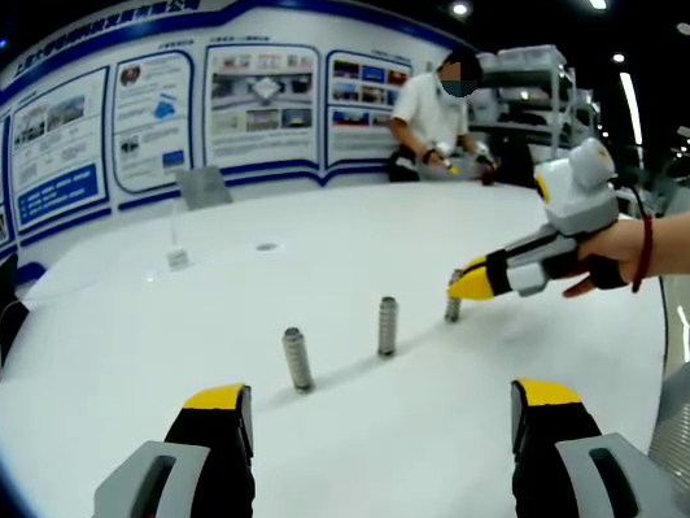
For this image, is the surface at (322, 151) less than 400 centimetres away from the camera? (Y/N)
Y.
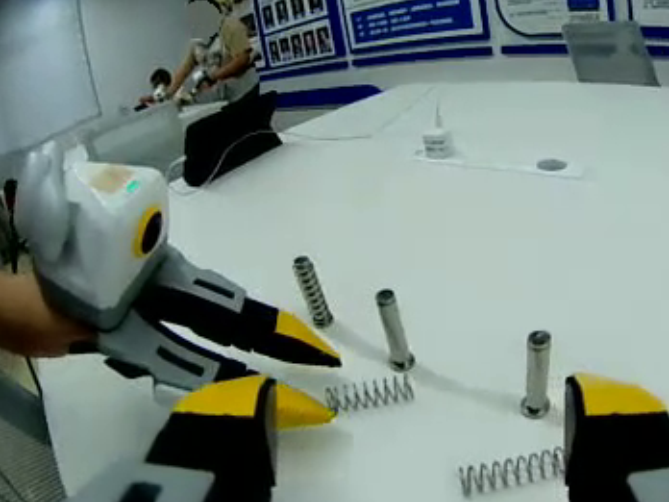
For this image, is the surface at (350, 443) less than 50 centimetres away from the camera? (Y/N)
Y.
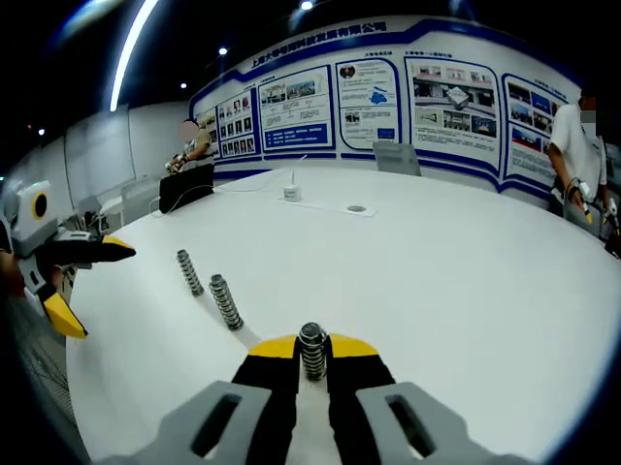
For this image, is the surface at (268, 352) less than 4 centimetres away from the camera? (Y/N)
N.
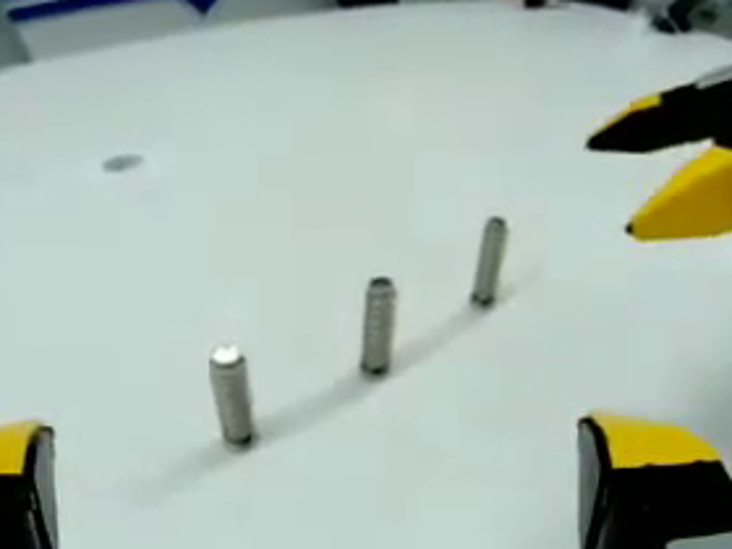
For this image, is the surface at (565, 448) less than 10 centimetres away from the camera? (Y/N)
N.
